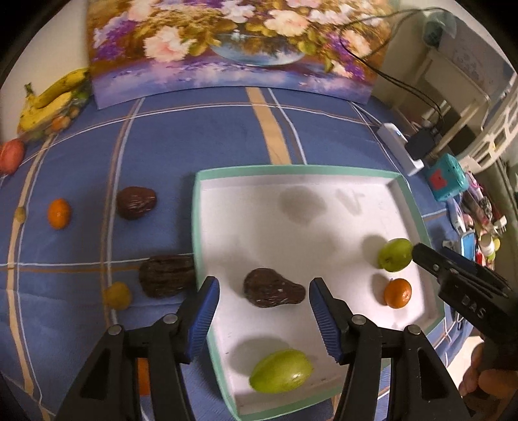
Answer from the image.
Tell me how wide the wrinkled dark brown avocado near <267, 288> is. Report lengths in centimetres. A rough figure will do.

3 cm

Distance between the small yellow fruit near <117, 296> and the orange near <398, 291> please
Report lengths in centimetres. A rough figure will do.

28 cm

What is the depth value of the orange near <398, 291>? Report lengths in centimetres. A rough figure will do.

17 cm

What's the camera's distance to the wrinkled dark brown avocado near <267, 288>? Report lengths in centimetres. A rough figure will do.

15 cm

